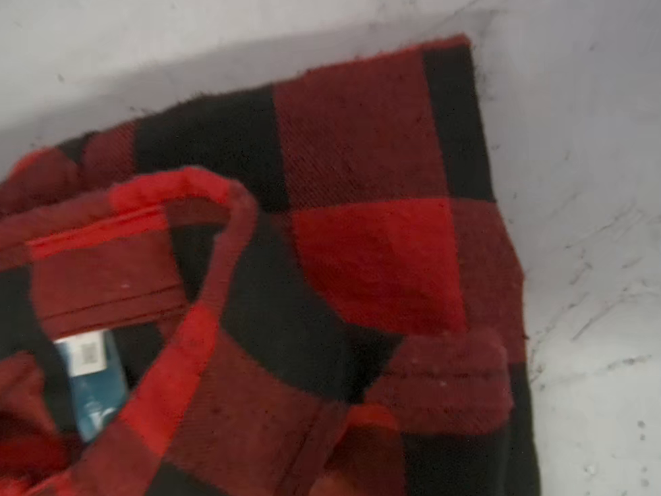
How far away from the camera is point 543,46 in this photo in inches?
5.51

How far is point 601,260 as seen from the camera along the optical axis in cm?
13.9

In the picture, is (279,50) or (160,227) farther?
(279,50)

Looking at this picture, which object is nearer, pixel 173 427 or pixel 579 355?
pixel 173 427

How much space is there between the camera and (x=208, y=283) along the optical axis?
0.102 meters

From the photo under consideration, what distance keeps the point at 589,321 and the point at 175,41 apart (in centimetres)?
15.5

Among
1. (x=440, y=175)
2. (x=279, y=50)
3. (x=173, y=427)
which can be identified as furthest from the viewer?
(x=279, y=50)

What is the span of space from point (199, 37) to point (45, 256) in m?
0.085

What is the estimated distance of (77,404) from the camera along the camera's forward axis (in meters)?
0.121

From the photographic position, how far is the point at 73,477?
0.354 ft

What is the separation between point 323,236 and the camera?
0.124 metres

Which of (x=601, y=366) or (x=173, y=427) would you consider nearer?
(x=173, y=427)

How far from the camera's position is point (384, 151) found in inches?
4.86

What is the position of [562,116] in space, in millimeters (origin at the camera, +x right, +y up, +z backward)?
(64, 34, -140)

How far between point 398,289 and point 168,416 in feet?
0.213

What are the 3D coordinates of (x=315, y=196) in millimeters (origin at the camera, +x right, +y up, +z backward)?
(-4, 13, -124)

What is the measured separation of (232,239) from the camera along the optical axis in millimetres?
102

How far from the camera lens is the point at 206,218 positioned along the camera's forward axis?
0.111 meters

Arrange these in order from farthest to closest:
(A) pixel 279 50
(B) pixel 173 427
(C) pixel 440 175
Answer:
(A) pixel 279 50 > (C) pixel 440 175 > (B) pixel 173 427

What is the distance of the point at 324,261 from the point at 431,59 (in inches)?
2.21

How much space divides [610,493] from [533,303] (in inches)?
2.32

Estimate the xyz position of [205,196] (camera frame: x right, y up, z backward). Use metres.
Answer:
(-0.031, 0.011, -0.109)

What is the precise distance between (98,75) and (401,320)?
134 mm
